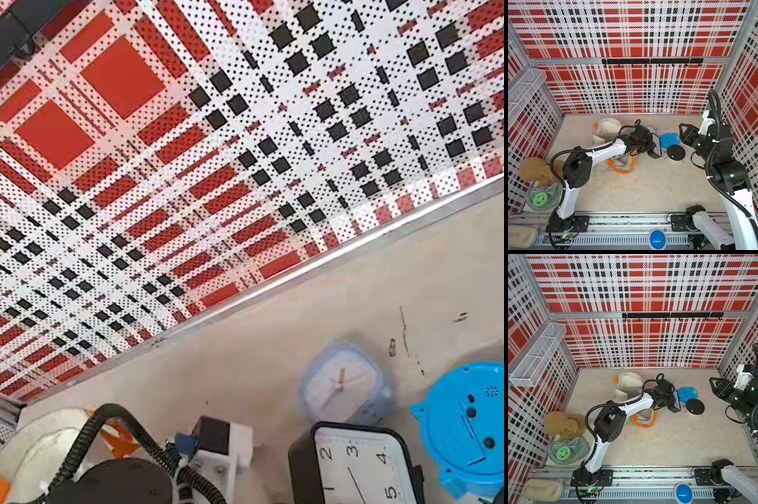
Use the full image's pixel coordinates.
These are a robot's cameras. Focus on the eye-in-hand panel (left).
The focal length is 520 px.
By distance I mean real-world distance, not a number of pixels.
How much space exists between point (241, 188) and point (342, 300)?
0.193 meters

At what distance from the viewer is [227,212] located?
73.0cm

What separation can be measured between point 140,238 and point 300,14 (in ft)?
1.132

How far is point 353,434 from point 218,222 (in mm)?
341

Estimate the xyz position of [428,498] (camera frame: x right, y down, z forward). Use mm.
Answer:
(162, 216, 481)

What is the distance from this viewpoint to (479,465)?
1.461 ft

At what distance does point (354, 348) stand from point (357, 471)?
153 millimetres

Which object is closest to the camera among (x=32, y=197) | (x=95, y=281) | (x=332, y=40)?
(x=332, y=40)

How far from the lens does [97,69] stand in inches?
23.02

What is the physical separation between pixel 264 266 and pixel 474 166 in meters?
0.303

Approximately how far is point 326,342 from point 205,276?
228mm

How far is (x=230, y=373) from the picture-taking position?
72.2cm

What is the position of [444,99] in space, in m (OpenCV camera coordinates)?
(0.216, -0.159, 0.642)

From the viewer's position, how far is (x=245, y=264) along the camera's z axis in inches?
31.22

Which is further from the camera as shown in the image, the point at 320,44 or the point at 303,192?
the point at 303,192

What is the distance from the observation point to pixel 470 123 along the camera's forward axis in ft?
2.173

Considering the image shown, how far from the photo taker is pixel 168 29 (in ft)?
1.856

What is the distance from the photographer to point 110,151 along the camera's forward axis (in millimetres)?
653

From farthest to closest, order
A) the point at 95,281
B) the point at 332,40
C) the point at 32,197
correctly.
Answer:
the point at 95,281 > the point at 32,197 > the point at 332,40

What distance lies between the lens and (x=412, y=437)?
1.738ft

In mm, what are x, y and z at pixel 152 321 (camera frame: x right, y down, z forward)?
(-171, 111, 858)

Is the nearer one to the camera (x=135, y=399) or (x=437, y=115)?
(x=437, y=115)

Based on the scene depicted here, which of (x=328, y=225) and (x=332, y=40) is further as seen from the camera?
(x=328, y=225)
